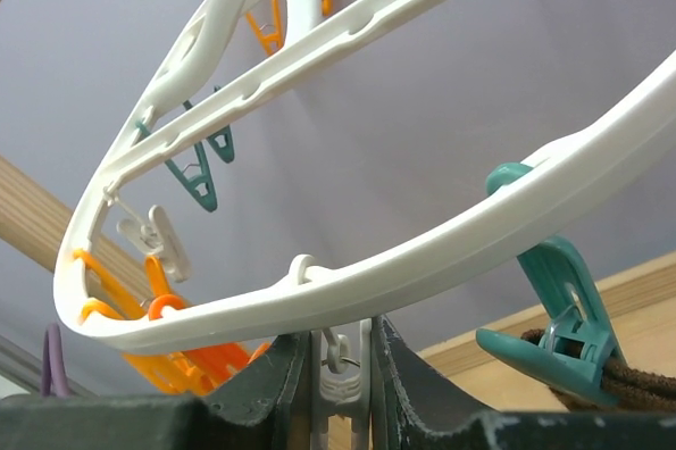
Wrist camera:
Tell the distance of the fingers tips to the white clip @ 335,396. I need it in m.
roughly 0.035 m
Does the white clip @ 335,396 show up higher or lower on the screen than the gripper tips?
Lower.
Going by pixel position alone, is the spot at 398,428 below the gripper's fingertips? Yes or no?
Yes.
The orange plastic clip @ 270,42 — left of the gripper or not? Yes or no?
Yes.
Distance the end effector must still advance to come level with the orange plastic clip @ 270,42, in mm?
About 352 mm.
